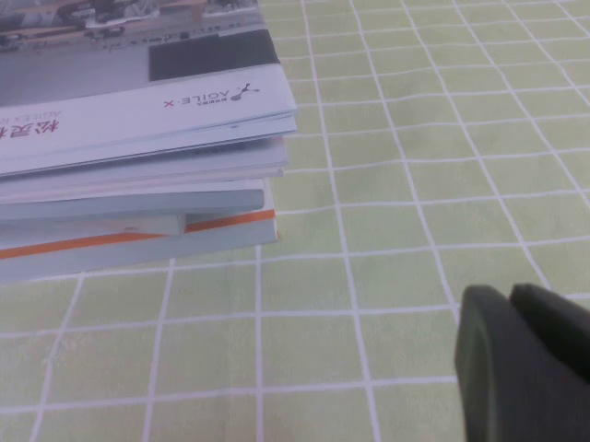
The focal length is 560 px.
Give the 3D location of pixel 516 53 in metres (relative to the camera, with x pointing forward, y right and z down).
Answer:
(0.459, 0.187, -0.142)

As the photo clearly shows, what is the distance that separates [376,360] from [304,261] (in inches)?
2.77

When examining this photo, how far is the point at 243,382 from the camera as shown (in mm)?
246

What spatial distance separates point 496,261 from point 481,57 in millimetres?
234

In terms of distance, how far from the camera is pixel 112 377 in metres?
0.252

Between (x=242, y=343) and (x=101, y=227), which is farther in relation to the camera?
(x=101, y=227)

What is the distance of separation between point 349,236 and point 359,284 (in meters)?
0.036

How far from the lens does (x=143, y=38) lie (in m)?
0.371

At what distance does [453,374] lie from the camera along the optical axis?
0.243 metres

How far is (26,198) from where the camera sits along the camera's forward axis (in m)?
0.269

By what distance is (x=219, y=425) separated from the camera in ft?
0.759

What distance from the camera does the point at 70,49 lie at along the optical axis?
1.206ft

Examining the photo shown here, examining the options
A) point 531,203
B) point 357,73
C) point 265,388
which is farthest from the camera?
point 357,73

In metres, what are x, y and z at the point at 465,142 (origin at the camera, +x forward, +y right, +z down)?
(0.372, 0.118, -0.057)

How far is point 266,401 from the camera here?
0.238 meters

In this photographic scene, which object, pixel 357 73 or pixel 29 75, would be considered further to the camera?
pixel 357 73

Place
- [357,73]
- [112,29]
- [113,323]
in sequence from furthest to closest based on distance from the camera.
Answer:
[357,73] > [112,29] > [113,323]

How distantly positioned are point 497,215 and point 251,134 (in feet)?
0.484

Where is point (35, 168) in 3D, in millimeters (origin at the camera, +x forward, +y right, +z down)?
(271, -122, -28)

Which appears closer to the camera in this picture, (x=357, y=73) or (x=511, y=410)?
(x=511, y=410)

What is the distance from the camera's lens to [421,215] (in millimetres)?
321

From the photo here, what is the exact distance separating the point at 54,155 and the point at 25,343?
92mm

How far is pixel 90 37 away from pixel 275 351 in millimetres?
257
